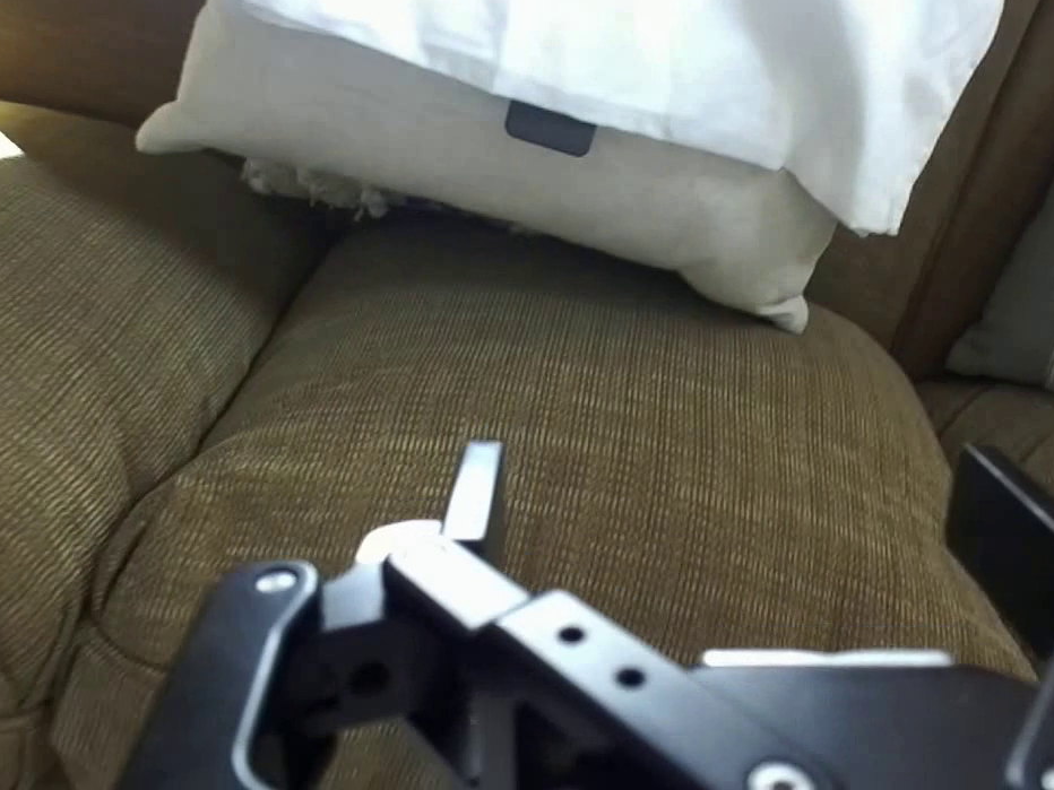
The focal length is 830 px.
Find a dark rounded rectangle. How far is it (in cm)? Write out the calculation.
Location: (551, 129)
Edges: (506, 115), (592, 144)
Size in the image = sqrt((592 - 506)^2 + (144 - 115)^2) = 91 px
Real size: about 4.6 cm
Depth = focal length * real size / size in the image = 830 * 4.6 / 91 = 42.0 cm
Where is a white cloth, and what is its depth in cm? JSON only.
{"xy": [653, 44], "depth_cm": 43.3}
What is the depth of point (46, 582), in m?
0.406
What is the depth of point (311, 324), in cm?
56.6
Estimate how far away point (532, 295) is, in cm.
57.0
